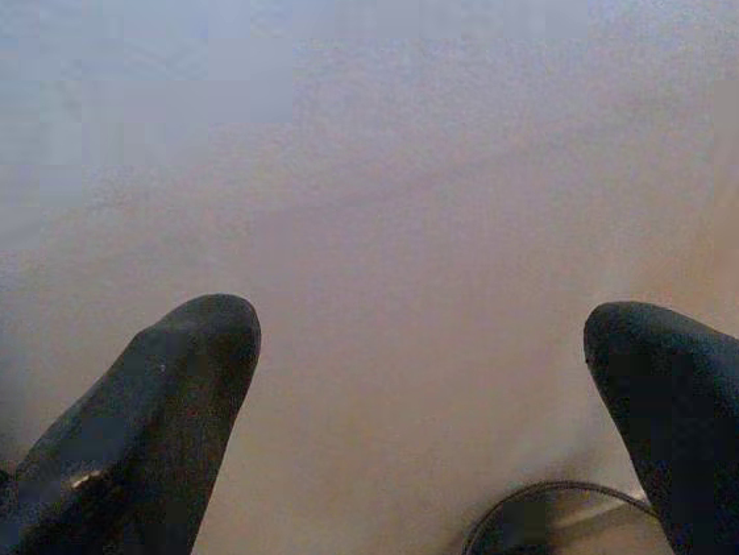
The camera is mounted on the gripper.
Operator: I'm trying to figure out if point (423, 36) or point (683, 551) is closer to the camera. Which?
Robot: Point (683, 551)
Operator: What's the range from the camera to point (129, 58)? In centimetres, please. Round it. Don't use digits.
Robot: Nineteen centimetres
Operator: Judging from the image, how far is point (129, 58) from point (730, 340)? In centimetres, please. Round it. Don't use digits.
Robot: Twenty centimetres
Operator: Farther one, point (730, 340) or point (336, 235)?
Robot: Point (336, 235)
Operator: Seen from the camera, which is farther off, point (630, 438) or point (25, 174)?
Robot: Point (25, 174)
